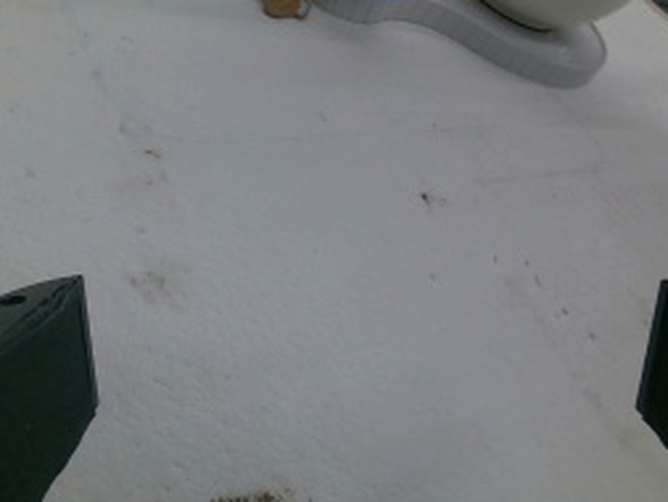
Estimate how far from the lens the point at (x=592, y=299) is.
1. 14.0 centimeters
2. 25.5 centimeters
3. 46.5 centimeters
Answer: 2. 25.5 centimeters
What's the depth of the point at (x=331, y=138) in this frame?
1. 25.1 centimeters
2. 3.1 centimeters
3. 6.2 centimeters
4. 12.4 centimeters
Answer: 1. 25.1 centimeters
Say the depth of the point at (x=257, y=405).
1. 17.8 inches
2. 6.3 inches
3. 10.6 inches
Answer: 2. 6.3 inches
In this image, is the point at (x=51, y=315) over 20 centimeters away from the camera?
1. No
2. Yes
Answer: 1. No
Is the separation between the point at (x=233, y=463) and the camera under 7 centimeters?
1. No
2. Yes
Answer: 1. No
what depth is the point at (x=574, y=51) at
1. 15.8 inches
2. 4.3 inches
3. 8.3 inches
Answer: 1. 15.8 inches
